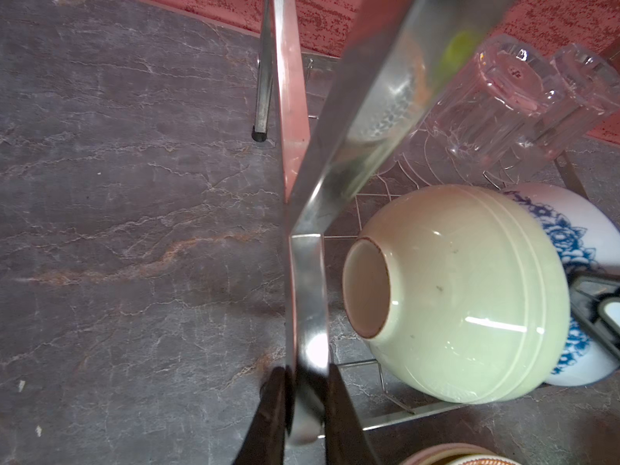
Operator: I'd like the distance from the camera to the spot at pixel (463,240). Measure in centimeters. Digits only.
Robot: 11.7
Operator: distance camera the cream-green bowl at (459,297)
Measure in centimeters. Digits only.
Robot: 11.0
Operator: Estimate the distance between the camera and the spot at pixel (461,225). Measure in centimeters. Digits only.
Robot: 12.0
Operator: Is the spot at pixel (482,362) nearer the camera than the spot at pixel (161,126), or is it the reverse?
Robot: spot at pixel (482,362)
